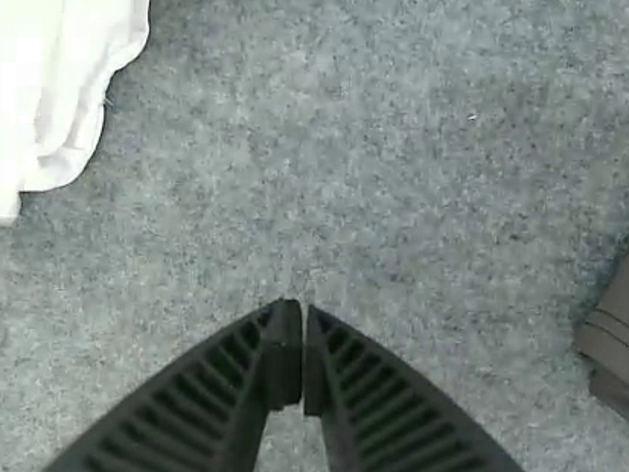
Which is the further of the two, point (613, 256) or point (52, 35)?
point (613, 256)

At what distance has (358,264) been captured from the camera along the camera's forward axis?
287mm

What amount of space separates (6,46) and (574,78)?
8.84 inches

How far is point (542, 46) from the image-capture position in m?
0.284

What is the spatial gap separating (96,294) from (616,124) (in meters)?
0.229

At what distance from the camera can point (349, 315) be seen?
0.289 metres

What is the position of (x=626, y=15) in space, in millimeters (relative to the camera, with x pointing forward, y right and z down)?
(287, 134, -95)

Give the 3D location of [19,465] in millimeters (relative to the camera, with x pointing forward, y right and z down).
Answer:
(283, -117, 91)

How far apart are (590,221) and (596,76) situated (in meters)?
0.062

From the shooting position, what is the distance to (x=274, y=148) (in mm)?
280

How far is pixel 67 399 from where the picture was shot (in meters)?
0.282

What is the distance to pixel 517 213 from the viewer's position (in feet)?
0.958

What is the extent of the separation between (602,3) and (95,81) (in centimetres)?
21.1

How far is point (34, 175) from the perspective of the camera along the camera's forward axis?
10.41 inches

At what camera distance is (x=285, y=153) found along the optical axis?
281 mm

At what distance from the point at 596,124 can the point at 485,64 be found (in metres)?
0.056

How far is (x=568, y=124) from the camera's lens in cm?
28.8

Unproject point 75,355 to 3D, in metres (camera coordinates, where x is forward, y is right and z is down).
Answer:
(0.281, -0.095, 0.047)

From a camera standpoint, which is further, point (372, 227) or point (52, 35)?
point (372, 227)

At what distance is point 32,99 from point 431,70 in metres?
0.155

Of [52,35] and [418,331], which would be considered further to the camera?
[418,331]
